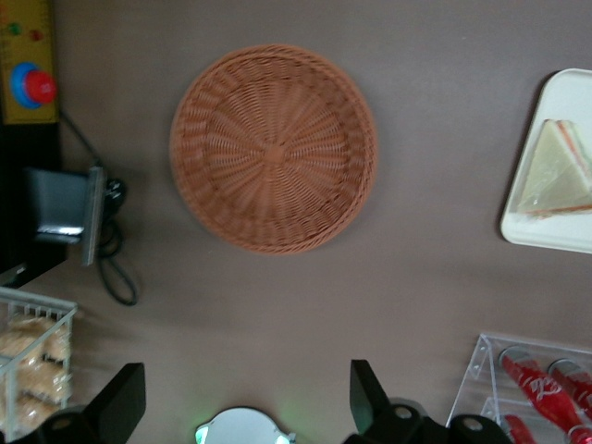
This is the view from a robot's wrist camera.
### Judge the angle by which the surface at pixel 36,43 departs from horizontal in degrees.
~86 degrees

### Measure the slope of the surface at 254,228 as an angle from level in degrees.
~42 degrees

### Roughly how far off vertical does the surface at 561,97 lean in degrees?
~89 degrees

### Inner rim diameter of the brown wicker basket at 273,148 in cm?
~27.4 cm

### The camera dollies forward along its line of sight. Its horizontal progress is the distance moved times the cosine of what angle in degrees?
~74 degrees

